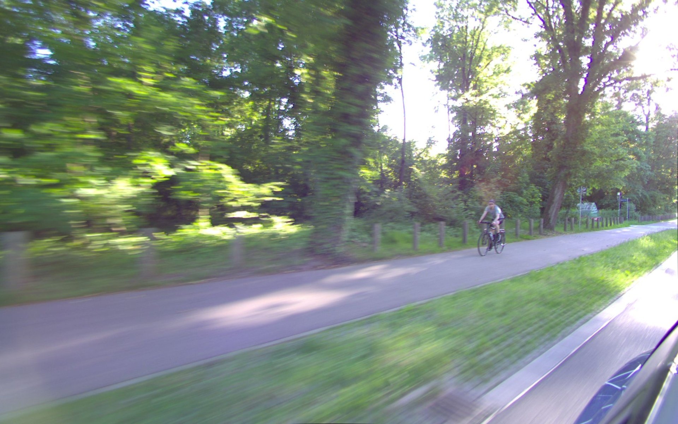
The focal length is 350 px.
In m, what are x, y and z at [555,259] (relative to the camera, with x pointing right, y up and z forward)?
(6.31, -1.42, 9.98)

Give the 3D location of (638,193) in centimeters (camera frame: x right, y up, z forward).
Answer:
(4036, 185, 4658)

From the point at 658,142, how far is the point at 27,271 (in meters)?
74.4

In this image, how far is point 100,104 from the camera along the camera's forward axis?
20.3ft

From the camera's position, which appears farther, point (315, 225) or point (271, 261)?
point (315, 225)

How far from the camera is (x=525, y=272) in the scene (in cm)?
797

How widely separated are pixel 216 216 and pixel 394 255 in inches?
216

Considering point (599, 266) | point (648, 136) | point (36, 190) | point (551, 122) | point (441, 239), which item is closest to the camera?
point (36, 190)

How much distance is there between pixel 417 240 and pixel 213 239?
5.88 m

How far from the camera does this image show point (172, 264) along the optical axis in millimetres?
6746

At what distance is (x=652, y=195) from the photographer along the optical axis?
158ft

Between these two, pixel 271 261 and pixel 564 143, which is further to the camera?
pixel 564 143

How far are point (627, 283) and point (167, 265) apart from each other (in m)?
9.16

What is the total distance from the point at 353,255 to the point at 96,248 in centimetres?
538

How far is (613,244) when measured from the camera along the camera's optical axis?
14.6 m

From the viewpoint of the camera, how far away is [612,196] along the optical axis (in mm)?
49066

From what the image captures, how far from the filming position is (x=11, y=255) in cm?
584

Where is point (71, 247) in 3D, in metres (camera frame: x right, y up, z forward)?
(-5.10, -0.75, 6.80)

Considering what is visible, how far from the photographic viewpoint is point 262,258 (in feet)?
25.1

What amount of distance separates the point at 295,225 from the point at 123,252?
666 cm

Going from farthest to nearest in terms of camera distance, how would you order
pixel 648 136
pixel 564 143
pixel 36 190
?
1. pixel 648 136
2. pixel 564 143
3. pixel 36 190

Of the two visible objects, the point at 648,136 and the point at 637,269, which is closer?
the point at 637,269

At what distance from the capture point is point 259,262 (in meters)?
7.22
